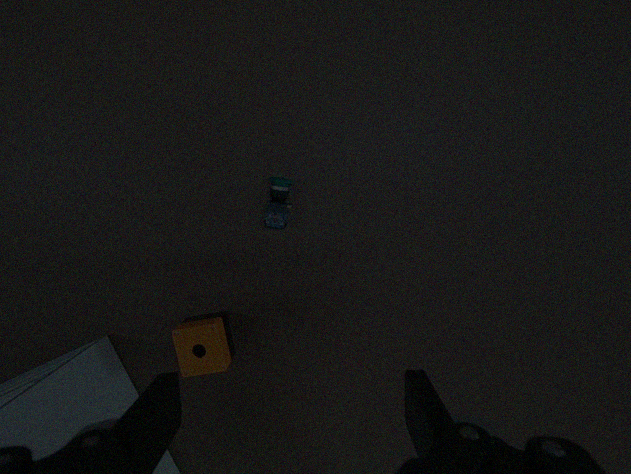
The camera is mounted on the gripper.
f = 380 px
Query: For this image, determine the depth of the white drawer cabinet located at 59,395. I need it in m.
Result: about 0.501 m
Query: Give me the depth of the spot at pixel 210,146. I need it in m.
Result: about 0.607 m
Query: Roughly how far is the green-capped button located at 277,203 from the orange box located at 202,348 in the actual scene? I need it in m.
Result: about 0.254 m
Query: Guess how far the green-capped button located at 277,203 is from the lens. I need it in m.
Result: about 0.594 m
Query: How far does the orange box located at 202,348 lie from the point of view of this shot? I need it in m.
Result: about 0.596 m
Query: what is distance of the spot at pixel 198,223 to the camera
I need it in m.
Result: about 0.624 m
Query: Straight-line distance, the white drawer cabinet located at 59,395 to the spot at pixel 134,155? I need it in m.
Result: about 0.362 m
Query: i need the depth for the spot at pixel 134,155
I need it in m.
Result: about 0.611 m
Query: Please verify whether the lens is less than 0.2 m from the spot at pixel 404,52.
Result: no
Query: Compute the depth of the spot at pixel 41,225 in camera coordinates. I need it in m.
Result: about 0.629 m
